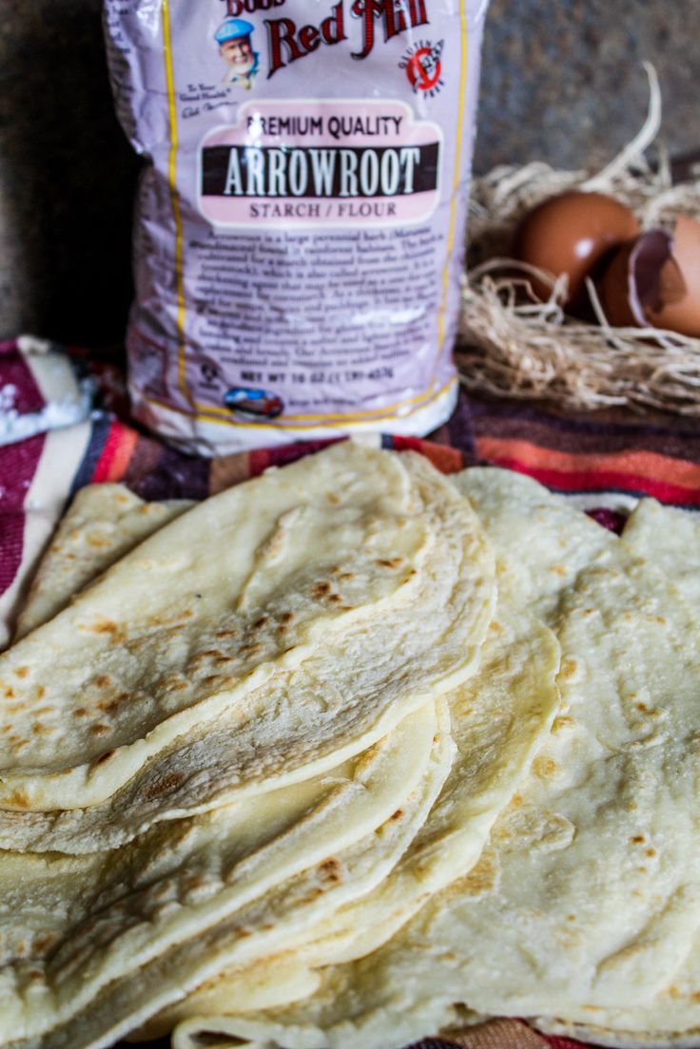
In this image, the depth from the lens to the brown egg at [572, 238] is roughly 68 centimetres.
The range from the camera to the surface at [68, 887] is 44 centimetres.
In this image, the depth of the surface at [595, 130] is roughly 82 centimetres.
